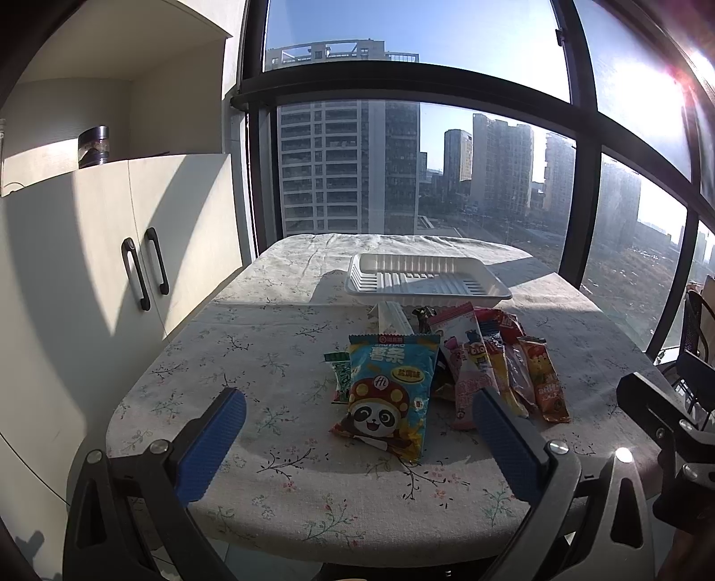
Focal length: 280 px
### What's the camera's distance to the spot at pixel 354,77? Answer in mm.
554 mm

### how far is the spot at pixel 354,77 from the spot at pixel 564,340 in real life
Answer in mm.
793 mm

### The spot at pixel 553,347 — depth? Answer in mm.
322 mm

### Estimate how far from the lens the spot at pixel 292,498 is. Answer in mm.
168 mm

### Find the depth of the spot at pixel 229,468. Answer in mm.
185 mm

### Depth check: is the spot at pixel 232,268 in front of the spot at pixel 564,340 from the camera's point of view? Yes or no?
no

